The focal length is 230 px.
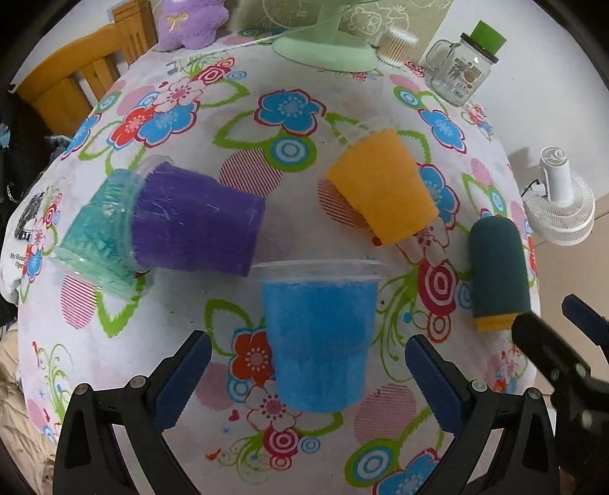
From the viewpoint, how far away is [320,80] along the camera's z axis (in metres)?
0.234

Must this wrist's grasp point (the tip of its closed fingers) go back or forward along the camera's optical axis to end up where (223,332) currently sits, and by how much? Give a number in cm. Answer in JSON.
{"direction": "forward", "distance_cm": 2.3}

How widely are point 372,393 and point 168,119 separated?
333 millimetres

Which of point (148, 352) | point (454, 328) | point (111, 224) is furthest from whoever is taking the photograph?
point (454, 328)

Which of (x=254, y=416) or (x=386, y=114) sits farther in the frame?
(x=386, y=114)

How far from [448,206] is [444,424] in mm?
219

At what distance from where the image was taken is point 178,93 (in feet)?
0.655

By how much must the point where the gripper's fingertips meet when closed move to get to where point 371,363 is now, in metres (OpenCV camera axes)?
(0.050, 0.041, 0.033)

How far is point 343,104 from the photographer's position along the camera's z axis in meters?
0.225

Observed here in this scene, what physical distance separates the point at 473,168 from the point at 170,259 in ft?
1.168

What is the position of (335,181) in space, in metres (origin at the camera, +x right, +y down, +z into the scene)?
(0.021, -0.061, 0.163)

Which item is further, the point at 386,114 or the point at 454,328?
the point at 386,114

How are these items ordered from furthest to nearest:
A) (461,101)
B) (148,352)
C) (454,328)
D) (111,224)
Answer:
(461,101) > (454,328) > (148,352) > (111,224)

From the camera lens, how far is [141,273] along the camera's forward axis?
15.2cm

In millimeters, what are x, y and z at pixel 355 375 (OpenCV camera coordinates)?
(26, 60, 114)

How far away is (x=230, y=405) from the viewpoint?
0.141m

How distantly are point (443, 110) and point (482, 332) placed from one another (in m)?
0.334

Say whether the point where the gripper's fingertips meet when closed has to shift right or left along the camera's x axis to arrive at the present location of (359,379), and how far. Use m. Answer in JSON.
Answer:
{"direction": "right", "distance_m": 0.030}

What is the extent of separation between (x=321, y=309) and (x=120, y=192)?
12.8 cm

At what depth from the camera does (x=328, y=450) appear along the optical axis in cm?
14.1

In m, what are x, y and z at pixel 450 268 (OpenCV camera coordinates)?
(0.137, 0.004, 0.193)

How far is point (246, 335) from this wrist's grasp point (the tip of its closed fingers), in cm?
5.1

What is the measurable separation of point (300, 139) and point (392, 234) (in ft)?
0.417

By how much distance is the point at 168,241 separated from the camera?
109 millimetres

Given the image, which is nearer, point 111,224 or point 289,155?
point 111,224

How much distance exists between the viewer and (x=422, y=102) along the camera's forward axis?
0.853 feet

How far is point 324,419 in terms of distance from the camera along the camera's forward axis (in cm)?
14.8
